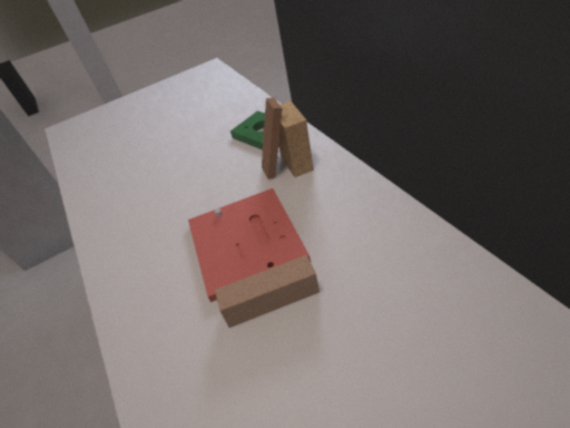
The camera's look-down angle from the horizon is 45 deg.
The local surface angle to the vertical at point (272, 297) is 1 deg.
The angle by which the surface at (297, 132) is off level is 90 deg.
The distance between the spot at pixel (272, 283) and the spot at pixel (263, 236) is 129 mm.
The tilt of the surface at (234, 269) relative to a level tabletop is 0 deg.
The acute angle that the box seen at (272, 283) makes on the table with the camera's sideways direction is 19 deg.
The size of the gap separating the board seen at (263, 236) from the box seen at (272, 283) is 17 mm.
